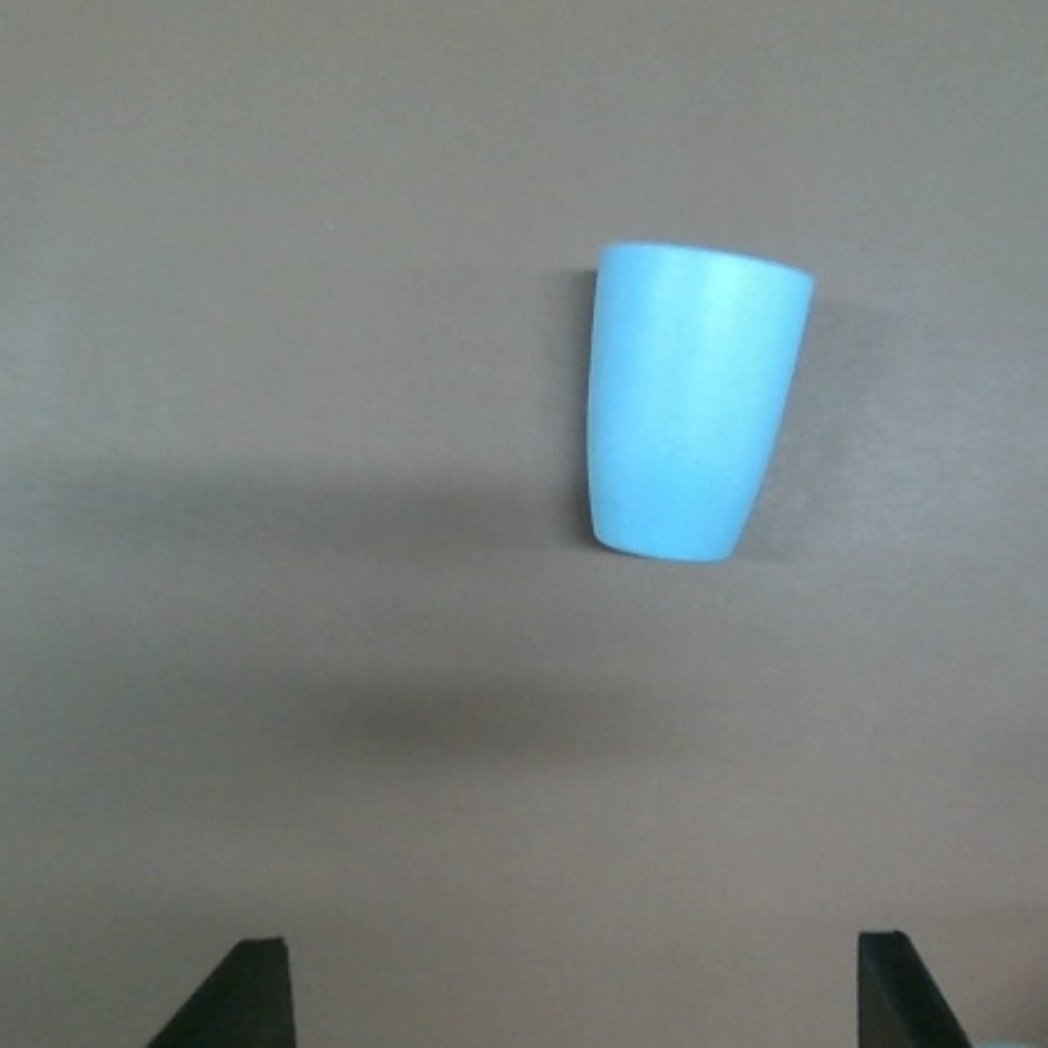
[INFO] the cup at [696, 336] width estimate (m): 0.068
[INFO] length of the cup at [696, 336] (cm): 10.6
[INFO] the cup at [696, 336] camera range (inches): 12.4
